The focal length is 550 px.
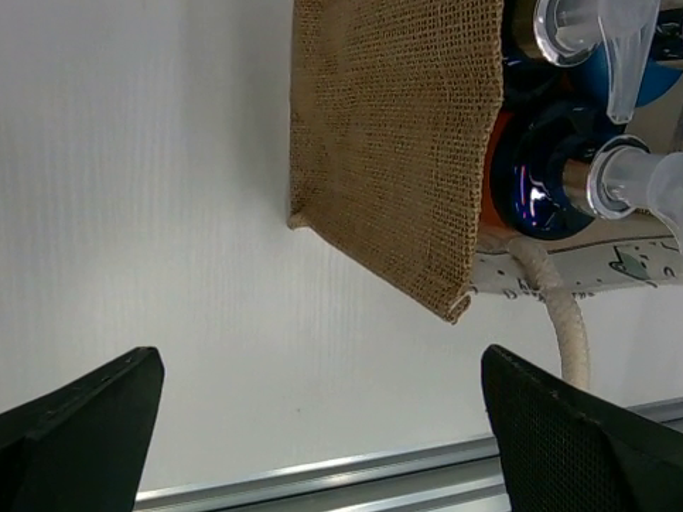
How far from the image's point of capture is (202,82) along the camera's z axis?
282mm

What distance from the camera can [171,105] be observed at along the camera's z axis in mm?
279

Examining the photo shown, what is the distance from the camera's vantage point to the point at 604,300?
0.432 meters

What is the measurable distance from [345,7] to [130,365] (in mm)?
185

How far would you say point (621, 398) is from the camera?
1.537ft

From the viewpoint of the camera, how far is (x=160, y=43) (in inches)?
10.64

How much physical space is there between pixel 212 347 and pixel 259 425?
6.3cm

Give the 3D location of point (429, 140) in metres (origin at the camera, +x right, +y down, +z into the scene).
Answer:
(0.030, -0.039, 0.193)

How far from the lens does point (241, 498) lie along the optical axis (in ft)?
1.152

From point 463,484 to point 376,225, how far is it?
0.280 meters

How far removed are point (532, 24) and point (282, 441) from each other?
0.280m

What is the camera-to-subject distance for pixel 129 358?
0.131 meters

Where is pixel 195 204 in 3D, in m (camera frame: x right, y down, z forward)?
(-0.078, -0.027, 0.295)

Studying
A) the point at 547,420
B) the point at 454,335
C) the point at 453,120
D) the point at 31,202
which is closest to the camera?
the point at 547,420

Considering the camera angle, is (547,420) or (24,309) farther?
(24,309)

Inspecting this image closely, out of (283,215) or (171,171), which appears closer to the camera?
(171,171)

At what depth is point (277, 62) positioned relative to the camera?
0.967 feet

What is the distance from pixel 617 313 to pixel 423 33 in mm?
337

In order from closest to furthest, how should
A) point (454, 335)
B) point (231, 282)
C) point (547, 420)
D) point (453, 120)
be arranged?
point (547, 420)
point (453, 120)
point (231, 282)
point (454, 335)

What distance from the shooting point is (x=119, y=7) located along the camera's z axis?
0.260 m

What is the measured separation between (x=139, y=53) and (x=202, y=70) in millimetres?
31

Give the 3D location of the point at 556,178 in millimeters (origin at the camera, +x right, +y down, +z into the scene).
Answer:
(76, -27, 200)

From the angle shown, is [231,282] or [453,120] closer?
[453,120]
